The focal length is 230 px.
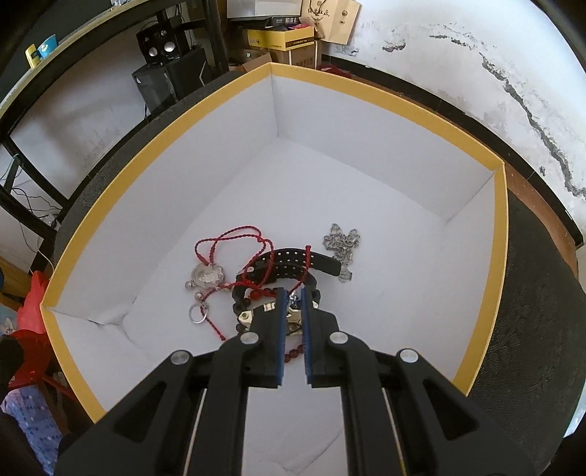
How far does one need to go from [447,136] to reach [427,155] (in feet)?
0.102

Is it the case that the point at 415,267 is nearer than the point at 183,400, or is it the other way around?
the point at 183,400

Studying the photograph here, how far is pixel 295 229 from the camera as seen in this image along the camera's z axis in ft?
0.696

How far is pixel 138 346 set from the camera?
0.165 metres

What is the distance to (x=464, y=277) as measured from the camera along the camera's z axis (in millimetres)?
125

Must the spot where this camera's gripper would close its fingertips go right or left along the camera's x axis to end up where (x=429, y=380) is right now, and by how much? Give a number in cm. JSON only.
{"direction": "right", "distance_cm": 4.2}

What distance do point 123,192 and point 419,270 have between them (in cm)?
26.2

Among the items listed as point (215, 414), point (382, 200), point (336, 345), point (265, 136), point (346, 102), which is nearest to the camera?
point (215, 414)

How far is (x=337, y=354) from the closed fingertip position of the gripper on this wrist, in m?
0.059

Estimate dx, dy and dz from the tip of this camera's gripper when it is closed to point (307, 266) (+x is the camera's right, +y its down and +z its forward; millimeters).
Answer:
(8, -17, 37)

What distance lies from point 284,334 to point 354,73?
64.56 inches

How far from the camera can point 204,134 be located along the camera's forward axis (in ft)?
0.554

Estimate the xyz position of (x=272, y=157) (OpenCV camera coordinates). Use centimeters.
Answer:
(-2.6, -9.7, 25.1)

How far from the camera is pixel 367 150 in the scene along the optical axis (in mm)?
207

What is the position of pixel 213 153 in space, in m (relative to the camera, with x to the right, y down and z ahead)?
(-0.077, -0.082, 0.192)

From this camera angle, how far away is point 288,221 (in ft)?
0.709

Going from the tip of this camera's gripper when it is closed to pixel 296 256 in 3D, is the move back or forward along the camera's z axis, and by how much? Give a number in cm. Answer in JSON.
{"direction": "forward", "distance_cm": 4.5}

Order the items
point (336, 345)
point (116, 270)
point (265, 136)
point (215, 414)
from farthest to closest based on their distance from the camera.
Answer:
point (265, 136) → point (116, 270) → point (336, 345) → point (215, 414)

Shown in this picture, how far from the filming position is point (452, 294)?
13.0 centimetres

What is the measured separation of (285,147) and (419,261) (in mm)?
200

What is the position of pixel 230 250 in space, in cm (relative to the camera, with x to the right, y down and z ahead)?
(-6.0, 1.0, 20.5)

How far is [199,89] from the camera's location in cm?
35.9

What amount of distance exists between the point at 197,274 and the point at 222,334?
0.060 m

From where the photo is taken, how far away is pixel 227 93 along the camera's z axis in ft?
0.527

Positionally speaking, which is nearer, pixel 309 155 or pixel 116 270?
pixel 116 270

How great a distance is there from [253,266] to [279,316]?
82mm

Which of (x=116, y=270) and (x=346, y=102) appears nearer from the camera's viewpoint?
(x=116, y=270)
